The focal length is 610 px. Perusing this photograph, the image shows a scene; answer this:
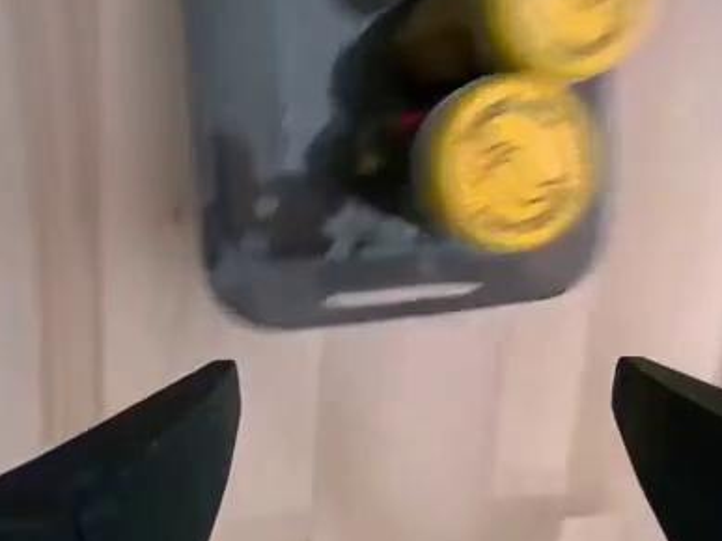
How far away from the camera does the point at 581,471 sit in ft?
1.073

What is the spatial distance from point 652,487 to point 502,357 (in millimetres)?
209

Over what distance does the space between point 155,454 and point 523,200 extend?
12.2cm

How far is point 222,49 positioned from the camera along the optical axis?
245mm

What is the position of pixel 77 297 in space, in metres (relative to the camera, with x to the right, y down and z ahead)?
(-0.116, 0.011, 0.248)

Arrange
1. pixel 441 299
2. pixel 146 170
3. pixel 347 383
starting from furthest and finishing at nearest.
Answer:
pixel 347 383
pixel 146 170
pixel 441 299

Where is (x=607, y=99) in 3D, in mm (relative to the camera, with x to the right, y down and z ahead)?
(119, -82, 292)

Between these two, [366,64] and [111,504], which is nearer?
[111,504]

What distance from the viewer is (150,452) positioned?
0.232ft

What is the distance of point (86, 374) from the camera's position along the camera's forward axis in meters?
0.255

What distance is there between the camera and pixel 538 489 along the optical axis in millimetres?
322

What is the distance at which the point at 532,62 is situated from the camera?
15.7cm

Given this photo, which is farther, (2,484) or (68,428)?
(68,428)

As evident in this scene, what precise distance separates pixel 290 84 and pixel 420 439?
178mm

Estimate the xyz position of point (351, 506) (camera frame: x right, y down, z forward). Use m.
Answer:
(-0.005, 0.117, 0.297)

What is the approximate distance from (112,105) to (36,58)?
0.031m

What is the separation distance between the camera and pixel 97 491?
6.1 centimetres

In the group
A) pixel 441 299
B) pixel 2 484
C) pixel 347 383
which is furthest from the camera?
pixel 347 383

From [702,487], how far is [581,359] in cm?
24.2

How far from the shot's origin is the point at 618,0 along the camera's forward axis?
0.163 m

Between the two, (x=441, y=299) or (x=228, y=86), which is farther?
(x=228, y=86)

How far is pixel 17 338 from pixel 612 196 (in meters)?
0.279

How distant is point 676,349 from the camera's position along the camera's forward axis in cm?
32.8
